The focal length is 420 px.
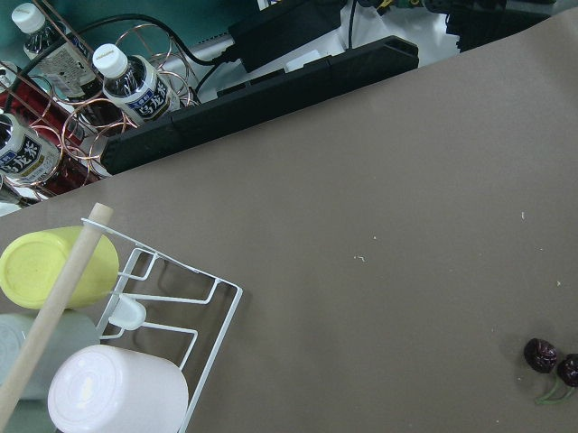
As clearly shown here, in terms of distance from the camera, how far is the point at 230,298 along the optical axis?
1.435 ft

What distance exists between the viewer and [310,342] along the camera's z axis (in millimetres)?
411

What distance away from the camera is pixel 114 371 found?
27.3cm

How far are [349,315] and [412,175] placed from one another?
0.534ft

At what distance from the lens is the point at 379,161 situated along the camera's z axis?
46.1 centimetres

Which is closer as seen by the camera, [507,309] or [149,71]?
[507,309]

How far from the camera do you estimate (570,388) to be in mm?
363

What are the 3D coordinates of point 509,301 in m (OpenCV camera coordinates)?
(0.207, 0.078, 0.394)

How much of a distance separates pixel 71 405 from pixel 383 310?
0.894ft

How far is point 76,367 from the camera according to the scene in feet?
0.911

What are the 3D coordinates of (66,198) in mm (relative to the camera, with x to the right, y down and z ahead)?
(-272, -26, 511)

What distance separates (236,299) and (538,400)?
0.290 meters

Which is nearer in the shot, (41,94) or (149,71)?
(149,71)

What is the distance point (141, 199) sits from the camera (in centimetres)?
49.3

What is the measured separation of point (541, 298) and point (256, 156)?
12.80 inches

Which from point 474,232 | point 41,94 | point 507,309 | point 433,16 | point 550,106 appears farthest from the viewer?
point 433,16

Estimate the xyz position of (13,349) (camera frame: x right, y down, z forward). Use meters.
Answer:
(-0.192, 0.091, 0.290)

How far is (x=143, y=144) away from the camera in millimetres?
482

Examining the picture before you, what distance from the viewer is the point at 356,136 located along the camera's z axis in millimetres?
475

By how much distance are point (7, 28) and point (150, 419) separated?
0.488 m

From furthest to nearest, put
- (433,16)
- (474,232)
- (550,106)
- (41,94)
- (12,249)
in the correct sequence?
(433,16) > (41,94) > (550,106) > (474,232) > (12,249)

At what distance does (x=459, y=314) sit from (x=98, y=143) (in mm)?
534
